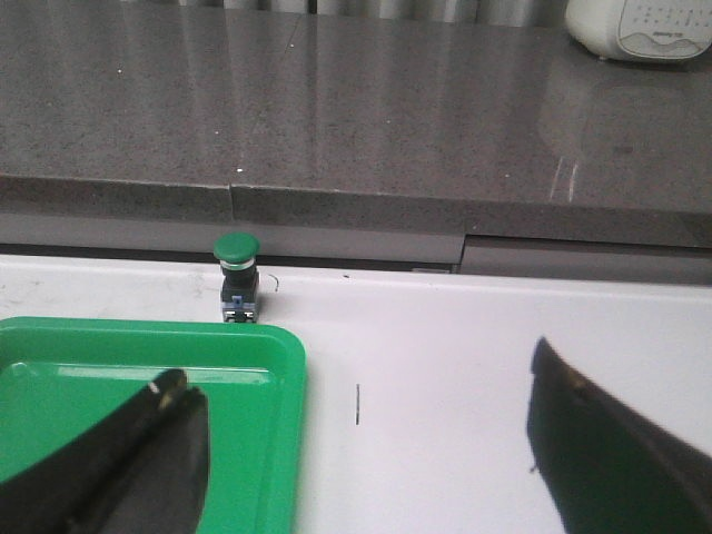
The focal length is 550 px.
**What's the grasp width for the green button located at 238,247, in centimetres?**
About 3.6 centimeters

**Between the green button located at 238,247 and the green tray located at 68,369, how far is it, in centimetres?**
About 16.3 centimeters

